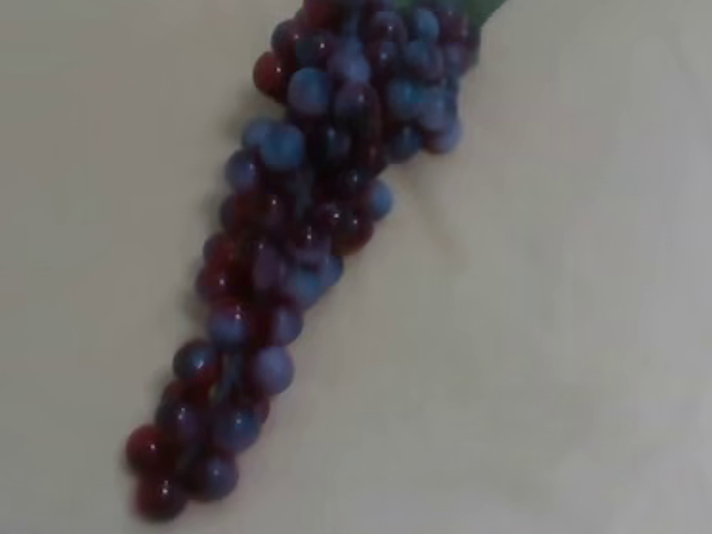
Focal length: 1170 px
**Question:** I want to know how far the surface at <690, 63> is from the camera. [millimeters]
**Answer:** About 510 mm

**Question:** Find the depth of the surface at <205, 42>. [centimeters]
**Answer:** About 54.6 cm

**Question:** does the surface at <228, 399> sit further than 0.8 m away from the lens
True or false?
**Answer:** False

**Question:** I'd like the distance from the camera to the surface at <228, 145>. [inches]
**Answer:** About 19.9 in

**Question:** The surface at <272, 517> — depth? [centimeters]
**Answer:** About 39.5 cm

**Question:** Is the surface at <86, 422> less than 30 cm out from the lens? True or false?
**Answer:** False

